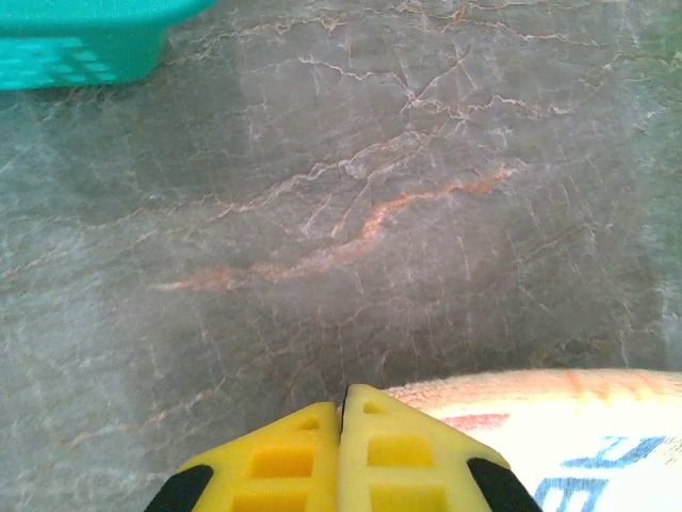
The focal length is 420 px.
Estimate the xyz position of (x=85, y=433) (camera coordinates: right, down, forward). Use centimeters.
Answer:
(-10.1, 7.1, 16.7)

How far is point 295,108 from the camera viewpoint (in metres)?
0.192

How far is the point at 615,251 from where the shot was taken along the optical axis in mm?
232

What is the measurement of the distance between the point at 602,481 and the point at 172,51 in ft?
0.909

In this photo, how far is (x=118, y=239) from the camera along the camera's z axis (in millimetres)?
172

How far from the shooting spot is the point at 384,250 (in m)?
0.200

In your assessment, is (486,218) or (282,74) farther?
(486,218)

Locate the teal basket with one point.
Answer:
[75,48]

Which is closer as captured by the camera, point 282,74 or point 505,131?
point 282,74

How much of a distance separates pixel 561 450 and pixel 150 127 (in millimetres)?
224

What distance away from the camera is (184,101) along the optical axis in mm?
181

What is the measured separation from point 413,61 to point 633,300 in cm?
17.9

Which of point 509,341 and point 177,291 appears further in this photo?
point 509,341

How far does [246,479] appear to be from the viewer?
0.203ft

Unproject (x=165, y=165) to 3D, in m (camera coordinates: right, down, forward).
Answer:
(-0.072, -0.039, 0.178)

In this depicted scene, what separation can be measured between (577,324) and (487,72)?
14.2 centimetres

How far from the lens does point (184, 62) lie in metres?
0.181

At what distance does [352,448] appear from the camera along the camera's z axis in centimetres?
6.7
